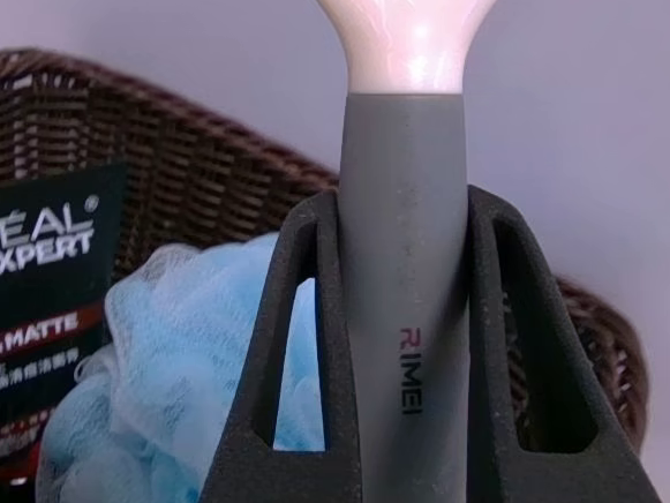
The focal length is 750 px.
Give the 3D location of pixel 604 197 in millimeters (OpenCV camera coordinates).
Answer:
(90, -18, 249)

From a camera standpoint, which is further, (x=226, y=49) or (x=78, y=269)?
(x=226, y=49)

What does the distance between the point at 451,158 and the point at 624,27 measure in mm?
142

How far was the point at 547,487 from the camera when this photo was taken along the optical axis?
0.072 m

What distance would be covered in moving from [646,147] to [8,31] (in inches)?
11.73

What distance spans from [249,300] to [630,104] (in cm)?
13.1

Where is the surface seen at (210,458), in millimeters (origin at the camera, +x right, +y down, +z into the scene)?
(-31, 51, 185)

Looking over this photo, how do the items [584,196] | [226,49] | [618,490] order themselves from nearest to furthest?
[618,490] < [584,196] < [226,49]

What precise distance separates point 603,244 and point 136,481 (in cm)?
16.9

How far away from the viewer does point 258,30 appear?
28.8 cm

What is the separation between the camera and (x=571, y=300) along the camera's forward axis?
26.2 centimetres

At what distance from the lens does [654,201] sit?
0.241m

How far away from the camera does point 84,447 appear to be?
0.221 meters

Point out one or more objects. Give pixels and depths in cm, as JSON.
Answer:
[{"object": "peeler", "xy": [404, 290], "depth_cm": 10.8}]

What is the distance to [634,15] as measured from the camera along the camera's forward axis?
0.715 feet

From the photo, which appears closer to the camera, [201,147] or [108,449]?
[108,449]

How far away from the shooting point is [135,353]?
0.207 metres

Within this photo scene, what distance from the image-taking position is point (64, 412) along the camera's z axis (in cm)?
22.6
